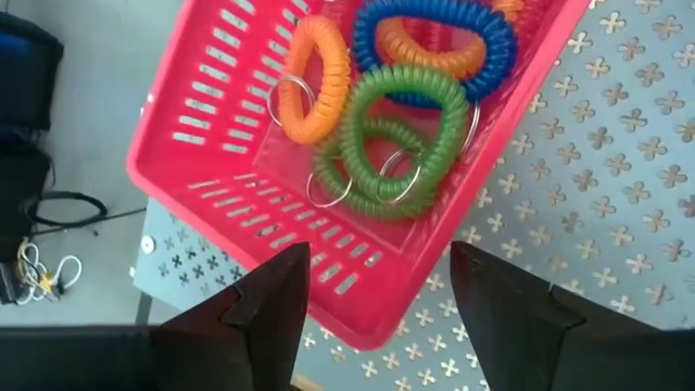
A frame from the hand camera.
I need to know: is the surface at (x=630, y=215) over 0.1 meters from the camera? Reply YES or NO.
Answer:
YES
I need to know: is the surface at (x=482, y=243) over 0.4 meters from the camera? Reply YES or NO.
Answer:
NO
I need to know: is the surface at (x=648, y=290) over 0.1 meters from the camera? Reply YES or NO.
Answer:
YES
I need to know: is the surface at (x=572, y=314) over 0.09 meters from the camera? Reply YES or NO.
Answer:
NO
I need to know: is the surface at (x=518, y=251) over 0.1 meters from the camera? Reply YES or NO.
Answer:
YES
